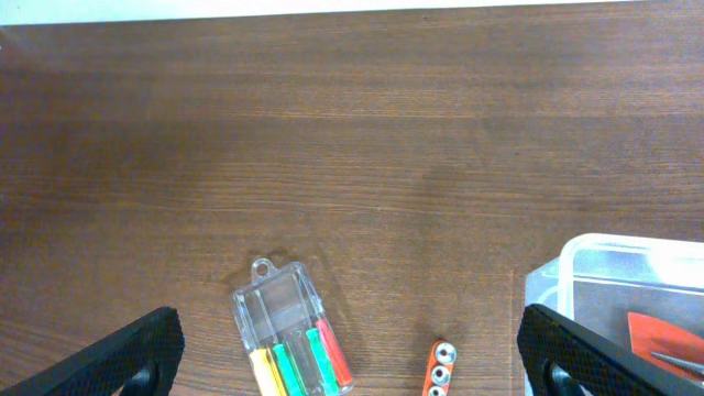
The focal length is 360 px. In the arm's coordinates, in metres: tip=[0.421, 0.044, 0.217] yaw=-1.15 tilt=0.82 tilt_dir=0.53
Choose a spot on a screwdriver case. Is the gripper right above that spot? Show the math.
Screwdriver case: pixel (297, 358)
Where the gripper would land: (379, 332)
Gap right in the picture ~ -0.069 m
Gap up in the picture ~ -0.022 m
Picture right, in the arm's axes = (cos(yaw), sin(yaw)) = (cos(-1.15), sin(-1.15)) = (0.408, -0.913)
Picture up, in the arm's axes = (-sin(yaw), cos(yaw)) = (0.913, 0.408)
Move = gap right * picture right + gap up * picture up = -0.069 * (0.408, -0.913) + (-0.022) * (0.913, 0.408) = (-0.048, 0.054) m
New position = tip + move = (0.421, 0.044) + (-0.048, 0.054) = (0.373, 0.098) m
Distance to move = sqrt((-0.048)**2 + 0.054**2) = 0.072 m
Lined up (within 0.02 m)? 0.072 >= 0.02, so no
